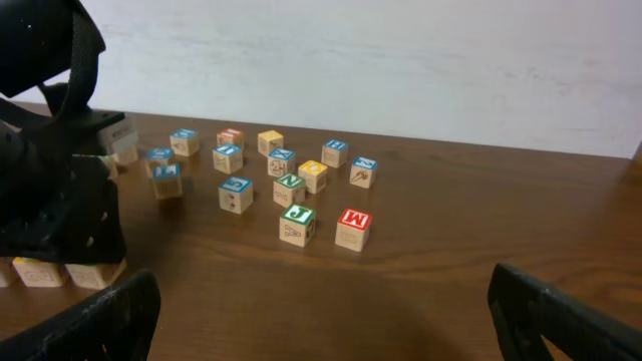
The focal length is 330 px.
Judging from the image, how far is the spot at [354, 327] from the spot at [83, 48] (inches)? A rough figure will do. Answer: Best guess: 11 in.
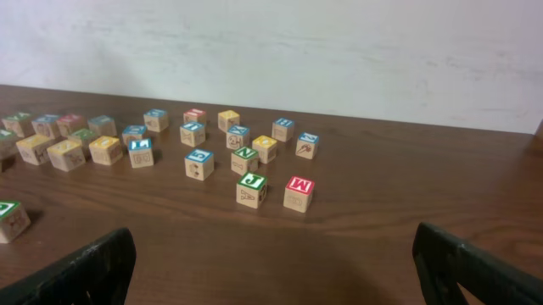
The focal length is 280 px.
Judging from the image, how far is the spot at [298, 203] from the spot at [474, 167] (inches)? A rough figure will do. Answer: Best guess: 14 in.
